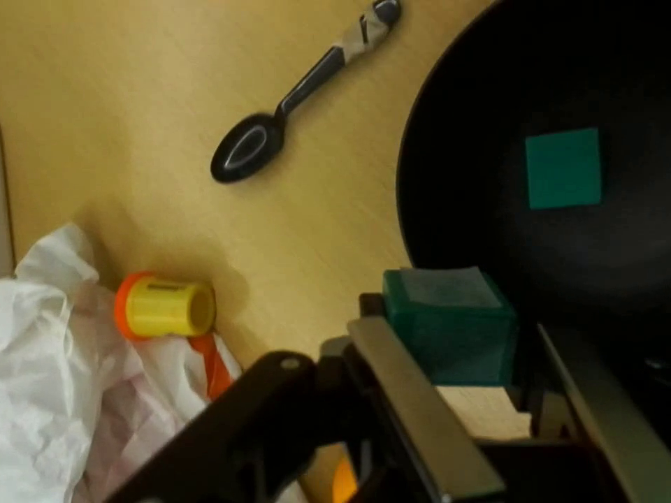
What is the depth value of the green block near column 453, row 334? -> 14.1 cm
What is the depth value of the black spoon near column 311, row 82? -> 30.4 cm
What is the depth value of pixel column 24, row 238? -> 47.8 cm
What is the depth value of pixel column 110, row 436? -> 46.6 cm
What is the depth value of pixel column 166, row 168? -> 38.5 cm
